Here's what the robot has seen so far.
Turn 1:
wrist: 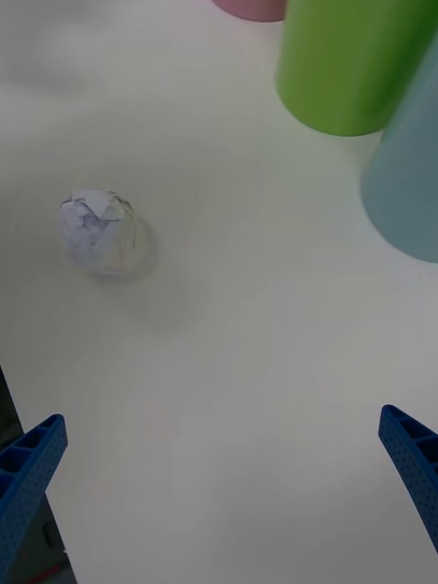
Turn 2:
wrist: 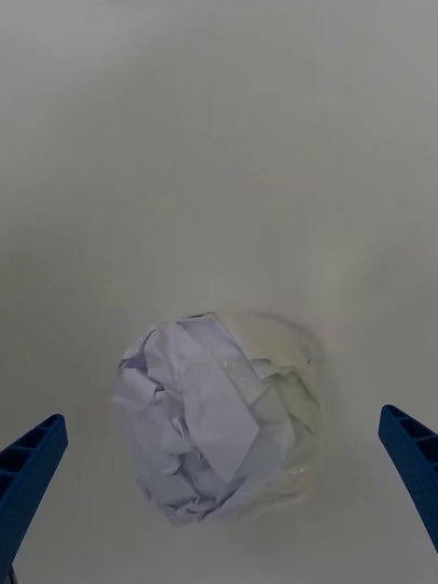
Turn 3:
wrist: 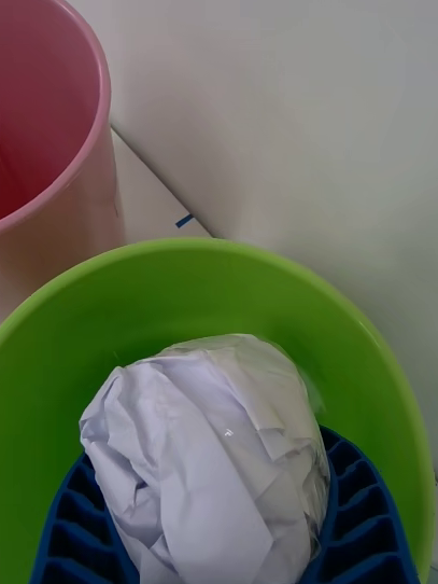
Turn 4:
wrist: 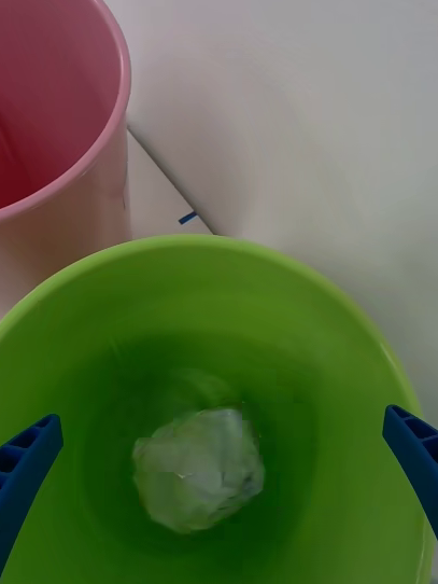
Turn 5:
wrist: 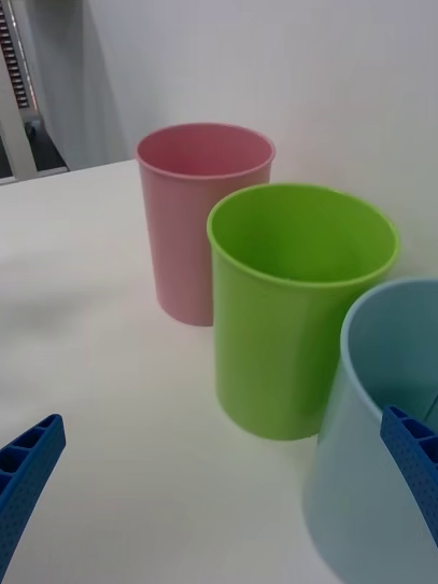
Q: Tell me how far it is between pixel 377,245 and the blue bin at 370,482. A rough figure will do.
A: Approximately 211 mm.
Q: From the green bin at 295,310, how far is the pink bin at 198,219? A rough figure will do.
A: About 181 mm, straight-line.
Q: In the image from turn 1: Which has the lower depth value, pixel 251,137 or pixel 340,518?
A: Closer: pixel 340,518
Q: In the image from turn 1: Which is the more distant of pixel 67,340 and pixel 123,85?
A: Probably pixel 123,85.
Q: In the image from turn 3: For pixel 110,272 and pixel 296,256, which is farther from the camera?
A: Pixel 296,256, it's more distant.
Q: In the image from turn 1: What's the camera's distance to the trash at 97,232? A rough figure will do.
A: Approximately 343 mm.
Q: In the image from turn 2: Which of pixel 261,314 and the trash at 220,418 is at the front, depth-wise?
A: Closer: the trash at 220,418
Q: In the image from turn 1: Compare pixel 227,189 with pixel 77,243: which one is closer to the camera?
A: Pixel 77,243 is closer.
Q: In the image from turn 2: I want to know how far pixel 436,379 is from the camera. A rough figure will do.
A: I'd estimate 178 mm.
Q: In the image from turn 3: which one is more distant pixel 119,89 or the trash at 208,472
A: Pixel 119,89, I'd say.
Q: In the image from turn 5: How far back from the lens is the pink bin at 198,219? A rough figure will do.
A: About 464 mm.
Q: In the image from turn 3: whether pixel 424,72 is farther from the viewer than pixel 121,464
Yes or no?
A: Yes
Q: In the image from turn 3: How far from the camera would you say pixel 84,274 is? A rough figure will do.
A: Its depth is about 152 mm.
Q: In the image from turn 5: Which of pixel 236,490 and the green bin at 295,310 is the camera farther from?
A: That would be pixel 236,490.
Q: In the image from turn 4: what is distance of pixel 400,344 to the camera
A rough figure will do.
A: I'd estimate 284 mm.
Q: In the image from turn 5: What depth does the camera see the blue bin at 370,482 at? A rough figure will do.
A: Roughly 266 mm from the viewpoint.
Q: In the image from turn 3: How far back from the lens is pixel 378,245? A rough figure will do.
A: 254 mm, roughly.
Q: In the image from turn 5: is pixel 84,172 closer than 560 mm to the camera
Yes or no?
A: No
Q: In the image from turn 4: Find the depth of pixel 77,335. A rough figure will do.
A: It's 173 mm away.
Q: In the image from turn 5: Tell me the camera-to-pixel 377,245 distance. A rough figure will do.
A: 390 mm.
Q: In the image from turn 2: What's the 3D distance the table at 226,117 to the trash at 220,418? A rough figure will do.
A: 146 mm or so.
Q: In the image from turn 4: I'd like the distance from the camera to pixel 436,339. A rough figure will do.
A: Its depth is about 255 mm.
